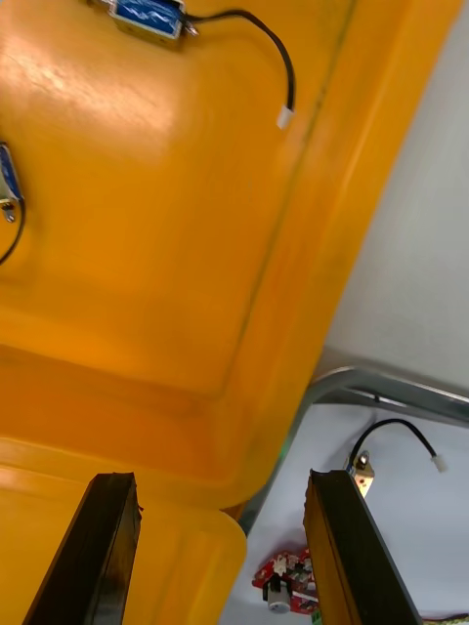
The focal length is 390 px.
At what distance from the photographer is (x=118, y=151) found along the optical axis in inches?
7.53

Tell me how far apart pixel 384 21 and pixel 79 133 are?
140 mm

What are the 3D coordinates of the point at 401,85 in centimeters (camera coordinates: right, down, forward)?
(5.9, -7.3, 12.7)

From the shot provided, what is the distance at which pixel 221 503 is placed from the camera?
0.180 metres

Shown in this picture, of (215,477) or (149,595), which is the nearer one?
(215,477)

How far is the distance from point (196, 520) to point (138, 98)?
20.6cm

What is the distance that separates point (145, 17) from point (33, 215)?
4.24 inches

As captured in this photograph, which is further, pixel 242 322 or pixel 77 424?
pixel 242 322

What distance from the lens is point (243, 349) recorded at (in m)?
0.218

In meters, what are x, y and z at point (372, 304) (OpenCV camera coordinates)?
(0.086, 0.001, 0.222)

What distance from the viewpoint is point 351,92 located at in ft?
0.503

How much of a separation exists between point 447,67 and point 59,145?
19.5 cm

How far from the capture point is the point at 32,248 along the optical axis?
0.205 meters

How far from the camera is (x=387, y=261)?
0.706ft

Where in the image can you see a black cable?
(393, 421)

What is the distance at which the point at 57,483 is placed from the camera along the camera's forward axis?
0.174 m

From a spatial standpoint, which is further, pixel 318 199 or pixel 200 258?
pixel 200 258

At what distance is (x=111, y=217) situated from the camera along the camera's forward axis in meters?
0.201
